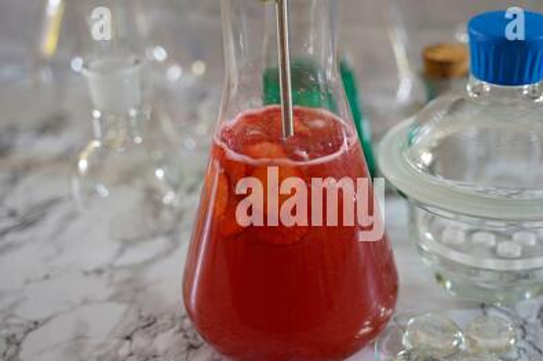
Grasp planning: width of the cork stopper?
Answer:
Roughly 3.1 cm.
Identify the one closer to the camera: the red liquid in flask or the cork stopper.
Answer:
I'd say the red liquid in flask.
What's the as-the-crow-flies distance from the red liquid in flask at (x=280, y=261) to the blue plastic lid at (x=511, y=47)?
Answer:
Roughly 16.6 cm.
